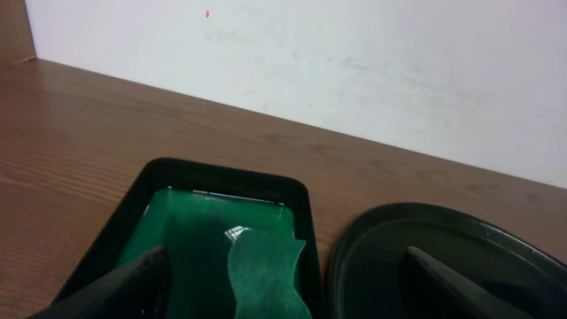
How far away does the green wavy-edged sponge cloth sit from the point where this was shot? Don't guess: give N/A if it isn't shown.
approx. 24.8 cm
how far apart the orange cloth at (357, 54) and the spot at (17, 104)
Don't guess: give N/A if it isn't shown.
N/A
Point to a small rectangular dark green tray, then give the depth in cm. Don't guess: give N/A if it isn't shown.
(305, 208), 33.4 cm
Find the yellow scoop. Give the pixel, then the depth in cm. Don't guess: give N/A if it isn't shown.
N/A
